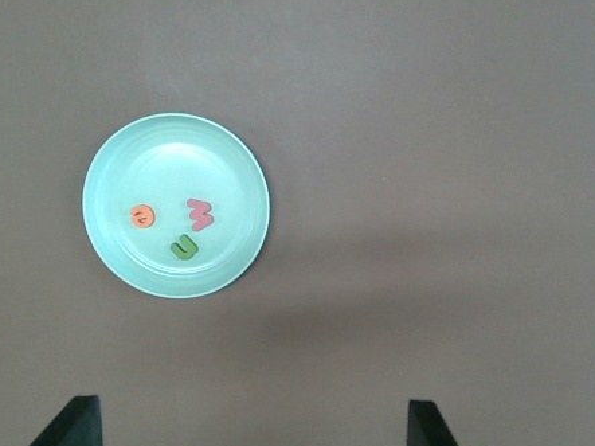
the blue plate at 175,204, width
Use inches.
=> ~7.8 in
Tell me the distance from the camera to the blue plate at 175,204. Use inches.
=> ~22.4 in
